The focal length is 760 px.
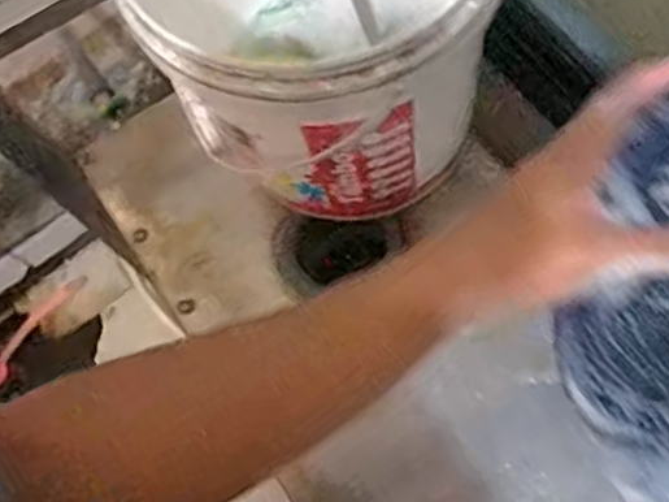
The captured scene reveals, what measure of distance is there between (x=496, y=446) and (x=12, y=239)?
41.00 inches

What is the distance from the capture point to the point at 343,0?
0.83 metres

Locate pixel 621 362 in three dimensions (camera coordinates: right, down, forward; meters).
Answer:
(0.132, 0.050, 0.339)

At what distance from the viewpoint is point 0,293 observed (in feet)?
5.07

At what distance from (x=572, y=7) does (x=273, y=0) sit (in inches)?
12.47

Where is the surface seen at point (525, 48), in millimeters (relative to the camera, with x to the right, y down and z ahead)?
(194, -205, 739)

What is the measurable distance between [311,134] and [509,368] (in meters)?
0.32

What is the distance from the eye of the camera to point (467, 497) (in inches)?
29.21

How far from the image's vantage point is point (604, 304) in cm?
34.3

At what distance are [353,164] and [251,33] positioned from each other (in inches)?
10.18

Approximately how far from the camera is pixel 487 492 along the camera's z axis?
736 millimetres

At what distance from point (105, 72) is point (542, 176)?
104.5 cm

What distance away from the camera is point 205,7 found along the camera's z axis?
0.80 meters

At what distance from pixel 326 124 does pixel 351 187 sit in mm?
121

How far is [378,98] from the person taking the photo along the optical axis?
0.54m

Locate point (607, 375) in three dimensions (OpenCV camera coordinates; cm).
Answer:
(12.6, 5.6, 34.1)

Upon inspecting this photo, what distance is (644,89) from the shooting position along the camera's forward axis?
1.182 ft

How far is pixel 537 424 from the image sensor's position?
0.73 metres
